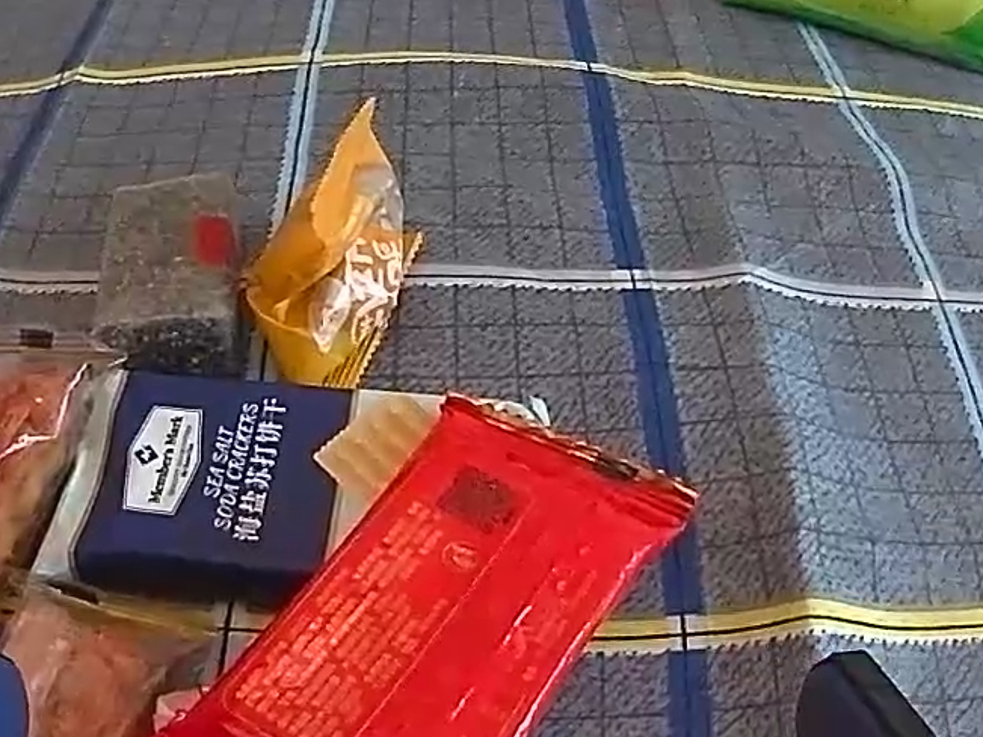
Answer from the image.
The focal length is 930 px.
- Is the navy cracker pack lost if only the right half of the frame is kept?
= yes
- To correct an aim that landed on the red packet at (422, 648) when the navy cracker pack was the target, which way in the image should it move, right or left?
= left
- To spot the orange pouch near the end of an edge-to-edge sweep of the photo, should the sweep begin at the right or left edge?
= right
- Consider two statements: the red packet at (422, 648) is to the right of the dark bar, and the red packet at (422, 648) is to the left of the dark bar. Which statement fails, the second claim or the first claim?
= the second claim
- To approach the orange pouch from the side facing the dark bar, do I come in from the left or right, in the camera view?
= left
- In a top-to-bottom list of what's in the photo, would the red packet at (422, 648) be placed after the dark bar?
= yes
